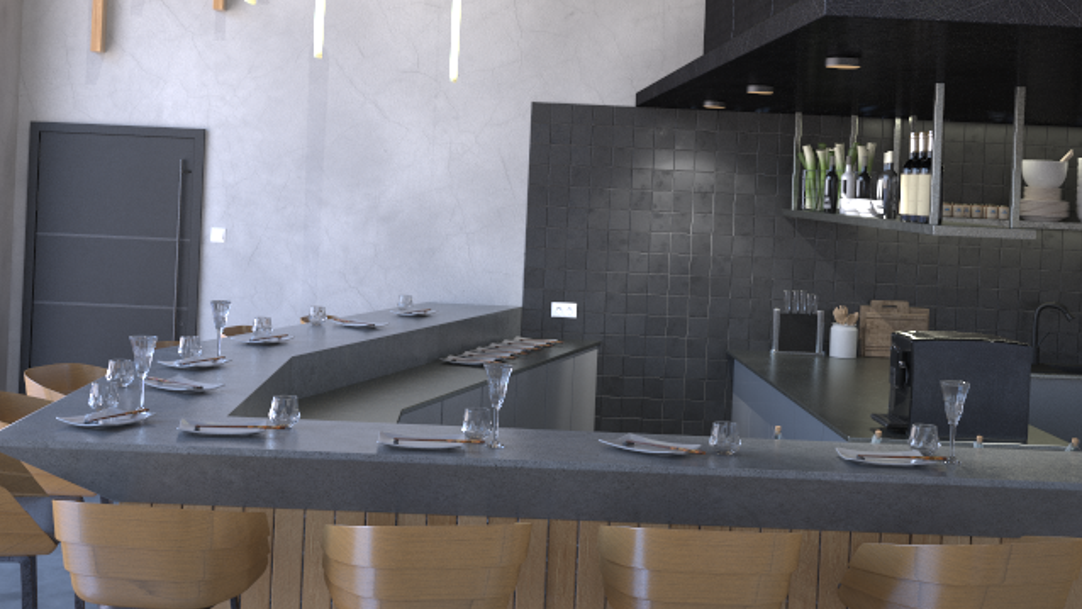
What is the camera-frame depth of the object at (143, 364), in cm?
447.6
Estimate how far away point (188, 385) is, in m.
4.989
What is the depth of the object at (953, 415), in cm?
425.6
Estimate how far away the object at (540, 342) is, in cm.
849.1
